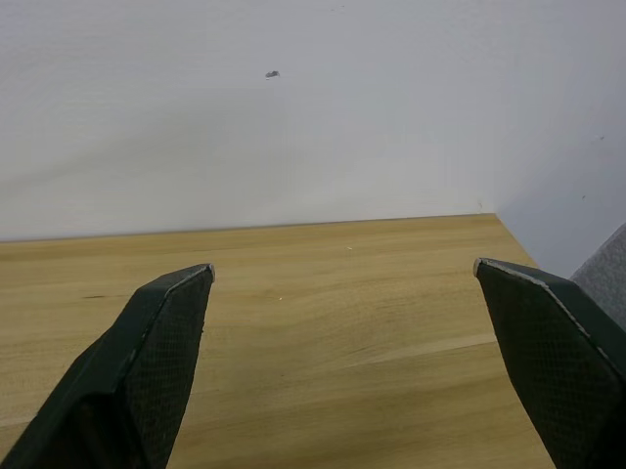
Question: Let me know the depth of the surface at (x=509, y=241). Report lengths in centimetres. Roughly is fine. Say it as you would aloud.
Answer: twenty-seven centimetres

Question: Looking at this photo, is the surface at (x=446, y=361) or the surface at (x=133, y=87) farther from where the picture was taken?
Answer: the surface at (x=446, y=361)

Question: Which has the lower depth value, the surface at (x=305, y=233) or the surface at (x=366, y=318)?
Answer: the surface at (x=366, y=318)

Question: What's the depth to the surface at (x=380, y=406) (centimetres)? Roughly is fine. Say it as you would aloud.
Answer: seventeen centimetres

